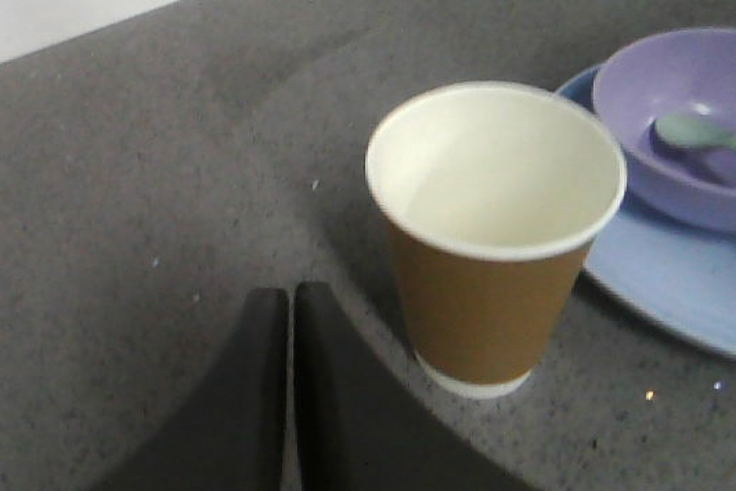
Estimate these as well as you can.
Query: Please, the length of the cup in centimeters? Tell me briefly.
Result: That's around 11.8 centimeters.
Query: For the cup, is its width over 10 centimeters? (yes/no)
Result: no
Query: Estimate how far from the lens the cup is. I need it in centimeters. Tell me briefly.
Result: Maybe 29.4 centimeters.
